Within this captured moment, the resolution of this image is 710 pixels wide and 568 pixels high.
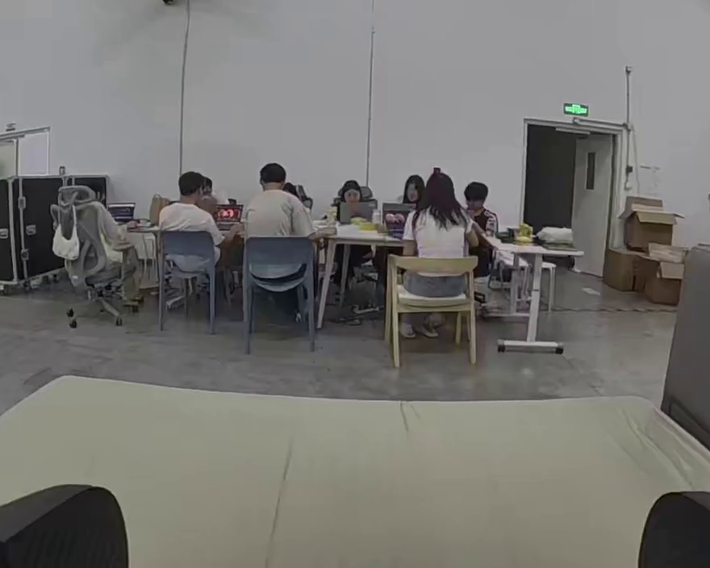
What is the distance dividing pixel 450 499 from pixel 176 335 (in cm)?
296.6

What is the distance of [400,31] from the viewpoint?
5.43m

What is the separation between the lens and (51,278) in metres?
5.20

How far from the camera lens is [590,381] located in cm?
261.9

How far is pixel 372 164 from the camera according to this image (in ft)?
19.07

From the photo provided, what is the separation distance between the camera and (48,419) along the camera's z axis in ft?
3.64

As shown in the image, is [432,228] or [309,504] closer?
[309,504]

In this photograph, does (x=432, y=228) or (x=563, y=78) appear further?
(x=563, y=78)

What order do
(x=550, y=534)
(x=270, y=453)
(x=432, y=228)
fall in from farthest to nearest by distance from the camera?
(x=432, y=228)
(x=270, y=453)
(x=550, y=534)

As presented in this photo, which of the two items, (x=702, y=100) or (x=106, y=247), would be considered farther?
(x=702, y=100)

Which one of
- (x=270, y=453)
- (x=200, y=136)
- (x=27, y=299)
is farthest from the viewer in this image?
(x=200, y=136)

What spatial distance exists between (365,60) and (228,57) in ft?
6.10

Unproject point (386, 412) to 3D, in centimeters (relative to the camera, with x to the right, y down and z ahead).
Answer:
(8.8, 36.8, 127.6)

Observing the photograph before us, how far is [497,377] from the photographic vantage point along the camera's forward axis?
2.73 meters

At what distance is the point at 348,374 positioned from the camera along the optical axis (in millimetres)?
2804

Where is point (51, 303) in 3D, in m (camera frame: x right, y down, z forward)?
(-3.162, 0.219, 4.127)

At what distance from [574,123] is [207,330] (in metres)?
5.28

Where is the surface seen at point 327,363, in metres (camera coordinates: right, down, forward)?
(-0.184, 0.517, 2.953)

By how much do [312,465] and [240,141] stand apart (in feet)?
18.21

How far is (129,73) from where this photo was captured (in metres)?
5.70

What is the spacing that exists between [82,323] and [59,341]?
51.3 cm

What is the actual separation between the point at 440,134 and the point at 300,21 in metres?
2.43

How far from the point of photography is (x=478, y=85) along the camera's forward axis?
5527 millimetres
